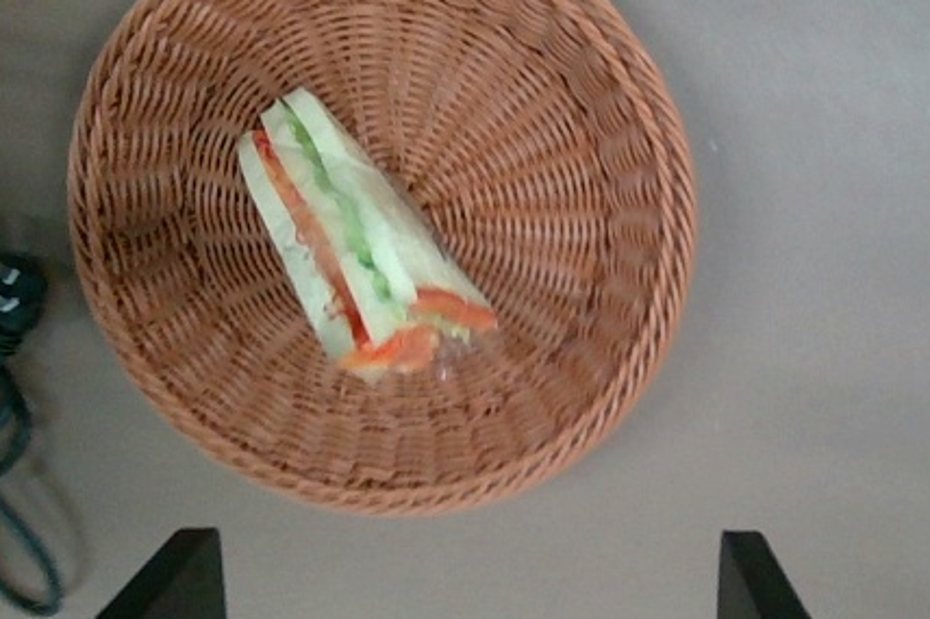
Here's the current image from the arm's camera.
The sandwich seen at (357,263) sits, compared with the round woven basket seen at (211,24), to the right in the photo.
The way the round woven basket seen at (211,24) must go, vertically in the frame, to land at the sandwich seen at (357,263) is down.
